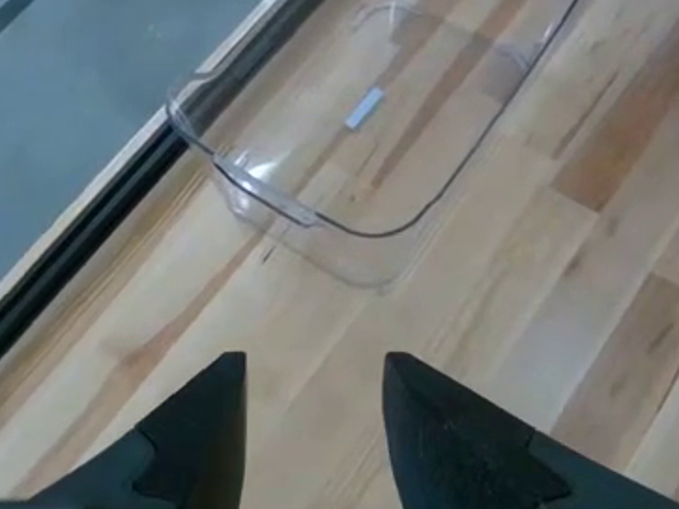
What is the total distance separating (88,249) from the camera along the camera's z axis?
0.430 meters

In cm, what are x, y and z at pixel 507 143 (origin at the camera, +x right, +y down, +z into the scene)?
(12.0, -8.0, 46.0)

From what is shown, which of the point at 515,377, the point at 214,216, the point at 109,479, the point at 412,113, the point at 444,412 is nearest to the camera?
the point at 109,479

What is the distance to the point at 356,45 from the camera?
0.501 m

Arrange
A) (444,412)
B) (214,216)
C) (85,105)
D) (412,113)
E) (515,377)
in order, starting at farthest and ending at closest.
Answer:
(85,105)
(412,113)
(214,216)
(515,377)
(444,412)

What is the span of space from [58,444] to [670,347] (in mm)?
395

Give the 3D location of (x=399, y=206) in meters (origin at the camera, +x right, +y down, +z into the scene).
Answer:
(0.041, -0.034, 0.441)

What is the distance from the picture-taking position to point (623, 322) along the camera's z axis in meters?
0.403

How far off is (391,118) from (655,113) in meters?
0.187

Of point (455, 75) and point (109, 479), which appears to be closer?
point (109, 479)

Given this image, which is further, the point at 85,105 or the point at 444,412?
the point at 85,105

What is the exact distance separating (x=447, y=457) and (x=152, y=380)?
1.147 feet

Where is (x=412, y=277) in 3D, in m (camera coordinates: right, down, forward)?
(0.048, 0.016, 0.419)

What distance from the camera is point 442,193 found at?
0.445 m

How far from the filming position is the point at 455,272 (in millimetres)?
420

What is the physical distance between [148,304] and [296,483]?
15.9 cm

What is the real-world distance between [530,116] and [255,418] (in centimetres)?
29.5

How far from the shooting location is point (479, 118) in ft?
1.539

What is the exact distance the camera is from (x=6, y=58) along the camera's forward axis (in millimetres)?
1774

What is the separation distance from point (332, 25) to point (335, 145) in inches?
4.60

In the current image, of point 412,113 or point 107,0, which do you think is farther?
point 107,0

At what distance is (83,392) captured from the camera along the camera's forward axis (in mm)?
391

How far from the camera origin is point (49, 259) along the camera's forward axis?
0.416m
